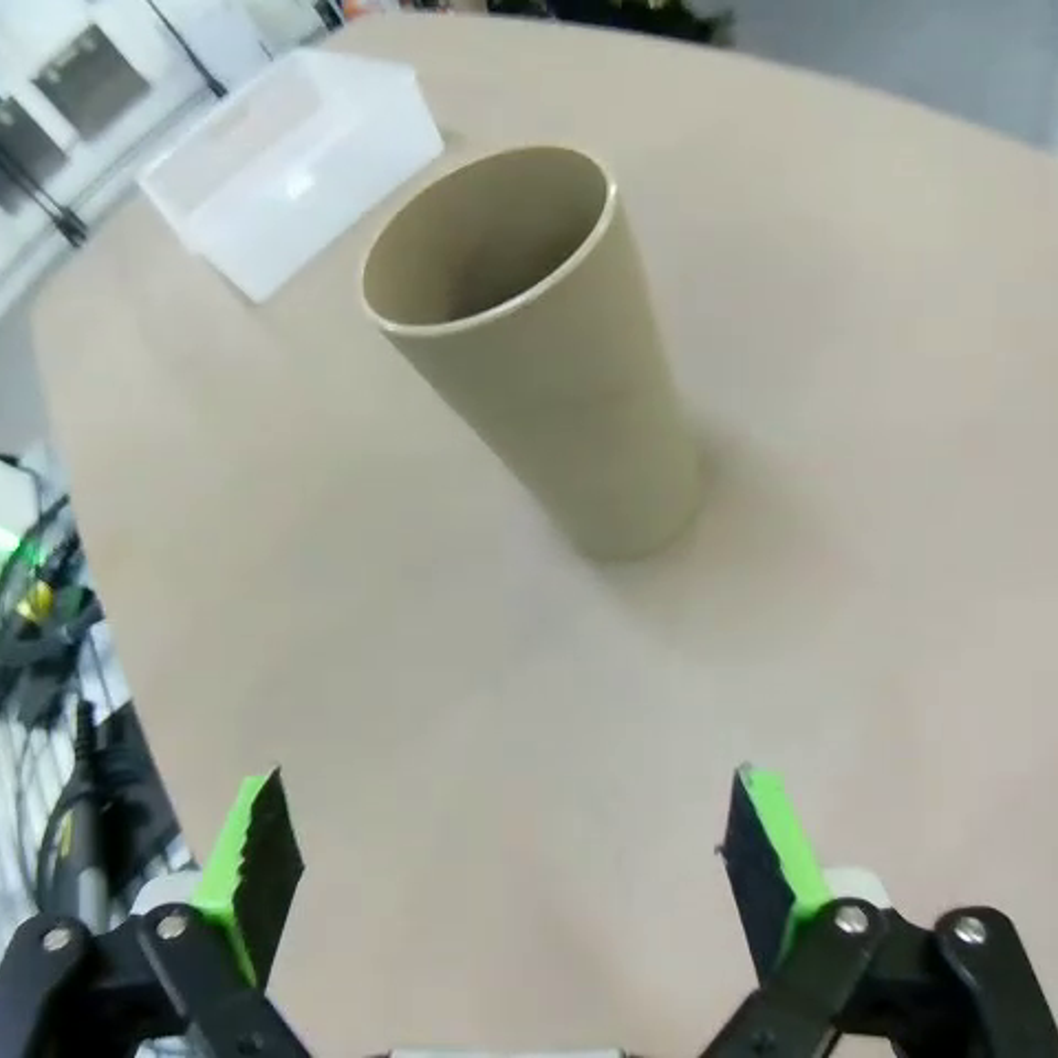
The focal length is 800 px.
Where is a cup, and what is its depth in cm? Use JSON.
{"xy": [536, 342], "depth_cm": 21.9}
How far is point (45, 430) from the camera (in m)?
2.478
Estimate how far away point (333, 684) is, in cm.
37.7
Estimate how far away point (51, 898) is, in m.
0.558
